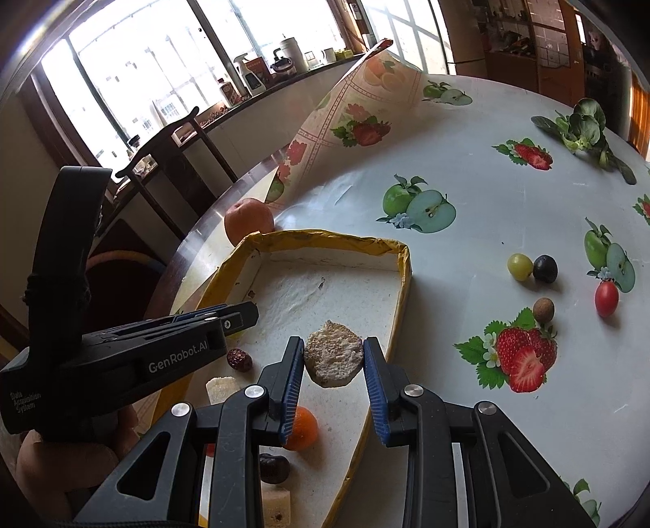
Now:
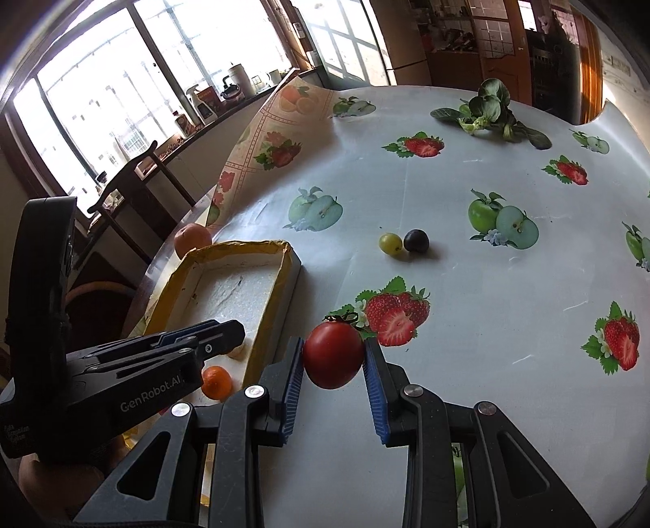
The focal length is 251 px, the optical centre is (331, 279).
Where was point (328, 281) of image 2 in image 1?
[447, 301]
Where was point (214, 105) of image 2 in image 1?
[263, 77]
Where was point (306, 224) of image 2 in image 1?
[409, 221]
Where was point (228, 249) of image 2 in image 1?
[309, 239]
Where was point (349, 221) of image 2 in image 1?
[465, 229]
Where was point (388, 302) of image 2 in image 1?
[519, 338]
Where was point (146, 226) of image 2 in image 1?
[180, 196]
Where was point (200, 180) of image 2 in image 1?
[241, 152]
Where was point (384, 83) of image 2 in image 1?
[443, 77]
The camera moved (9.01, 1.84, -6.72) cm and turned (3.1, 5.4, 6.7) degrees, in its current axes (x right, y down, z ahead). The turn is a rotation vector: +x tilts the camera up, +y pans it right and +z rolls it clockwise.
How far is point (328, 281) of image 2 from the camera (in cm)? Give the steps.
In image 1: (447, 301)
Lens distortion: too large to triangulate
Depth by eye ≈ 27.9 cm
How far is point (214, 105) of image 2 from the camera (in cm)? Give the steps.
In image 1: (263, 77)
Lens distortion: too large to triangulate
Depth by eye ≈ 103.9 cm
